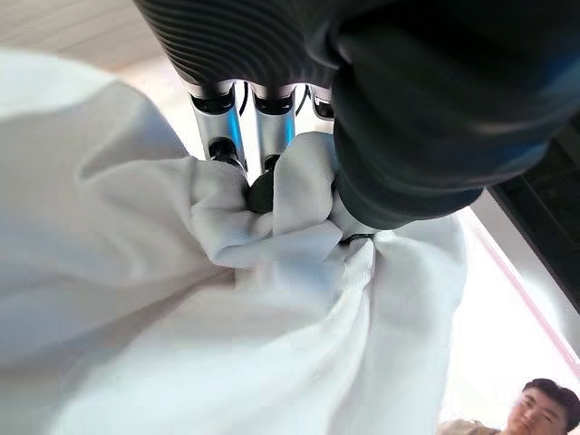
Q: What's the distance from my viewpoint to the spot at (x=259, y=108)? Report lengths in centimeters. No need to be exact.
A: 11 cm
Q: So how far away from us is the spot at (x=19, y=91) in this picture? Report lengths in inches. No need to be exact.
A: 5 in
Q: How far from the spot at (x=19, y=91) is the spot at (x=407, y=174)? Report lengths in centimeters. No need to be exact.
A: 19 cm
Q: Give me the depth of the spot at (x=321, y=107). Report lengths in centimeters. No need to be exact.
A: 10 cm
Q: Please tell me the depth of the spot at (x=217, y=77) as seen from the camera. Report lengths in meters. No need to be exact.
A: 0.08 m
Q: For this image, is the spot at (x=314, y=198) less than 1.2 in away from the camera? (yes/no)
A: No
